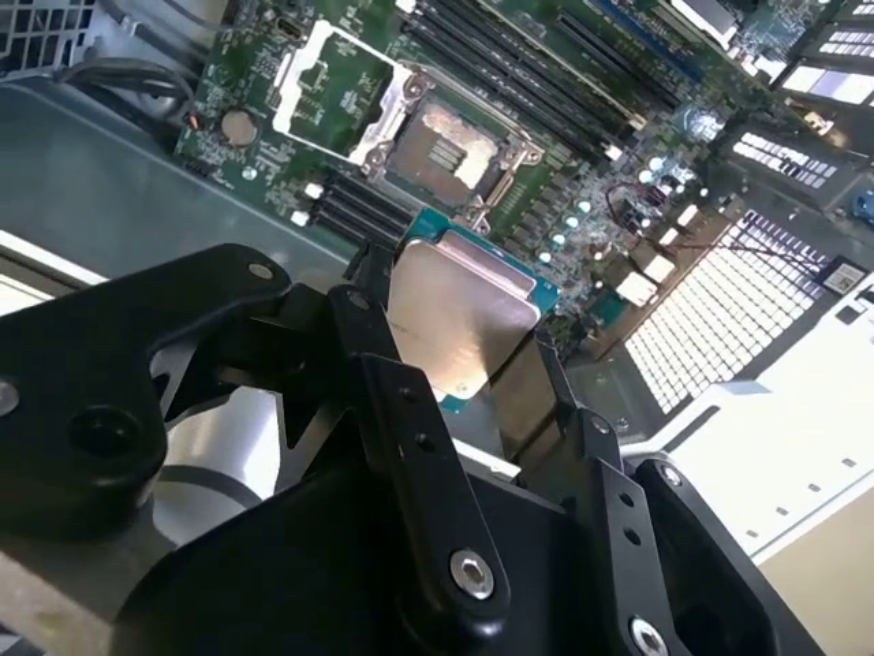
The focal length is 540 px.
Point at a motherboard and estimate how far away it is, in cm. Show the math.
Position in the image: (551, 123)
Endpoints: (187, 166), (705, 166)
Apparent size = 705 - 187 = 518 px
Actual size ≈ 32.6 cm
Distance = focal length * actual size / apparent size = 540 * 32.6 / 518 = 34.0 cm
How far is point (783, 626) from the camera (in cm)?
8.3
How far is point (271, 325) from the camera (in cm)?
9.9
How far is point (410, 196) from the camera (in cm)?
34.7
